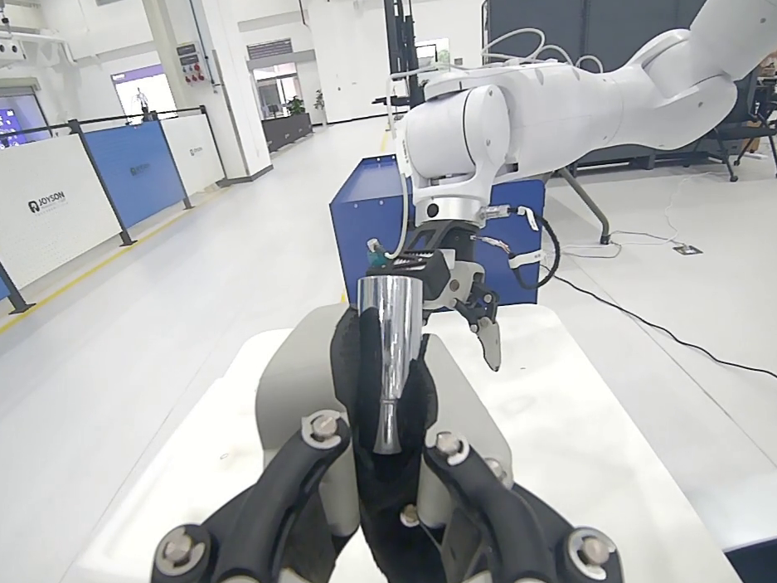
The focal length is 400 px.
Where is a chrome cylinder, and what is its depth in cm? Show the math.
Position in the image: (389, 300)
Opposite edges: (390, 275), (390, 454)
Size in pixels = 454 − 275 = 179 px
Physical size ≈ 5.0 cm
Depth = focal length × physical size ÷ size in pixels = 400 × 5.0 ÷ 179 = 11.2 cm
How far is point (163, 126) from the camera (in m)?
4.38
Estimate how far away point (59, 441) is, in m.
1.54
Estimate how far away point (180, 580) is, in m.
0.06
